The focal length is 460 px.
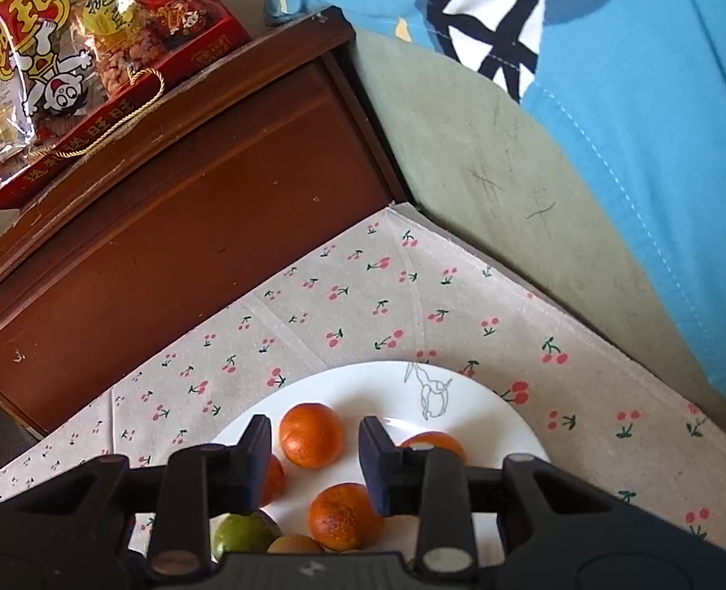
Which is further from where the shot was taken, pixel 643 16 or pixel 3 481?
pixel 3 481

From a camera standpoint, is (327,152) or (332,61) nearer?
(332,61)

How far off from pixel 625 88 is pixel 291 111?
0.269m

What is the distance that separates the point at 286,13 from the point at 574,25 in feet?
1.212

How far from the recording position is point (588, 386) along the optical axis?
18.4 cm

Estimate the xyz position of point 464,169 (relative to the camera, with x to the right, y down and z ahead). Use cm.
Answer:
(5.9, -7.2, 25.6)

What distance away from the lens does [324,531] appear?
0.542ft

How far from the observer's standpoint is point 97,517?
5.8cm

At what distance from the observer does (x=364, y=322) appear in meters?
0.290

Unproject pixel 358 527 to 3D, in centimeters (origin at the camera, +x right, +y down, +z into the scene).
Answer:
(0.0, 9.1, 16.5)

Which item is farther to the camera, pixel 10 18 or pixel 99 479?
pixel 10 18

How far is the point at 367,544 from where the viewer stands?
16.8 centimetres

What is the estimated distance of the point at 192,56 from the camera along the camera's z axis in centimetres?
42.7

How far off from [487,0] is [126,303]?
0.346 meters

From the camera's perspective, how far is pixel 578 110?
125mm

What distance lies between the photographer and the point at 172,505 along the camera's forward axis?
67 millimetres

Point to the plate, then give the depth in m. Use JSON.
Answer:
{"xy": [491, 407], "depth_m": 0.191}

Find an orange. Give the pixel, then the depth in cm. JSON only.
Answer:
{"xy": [310, 444], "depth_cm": 20.6}

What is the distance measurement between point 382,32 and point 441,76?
0.055 m
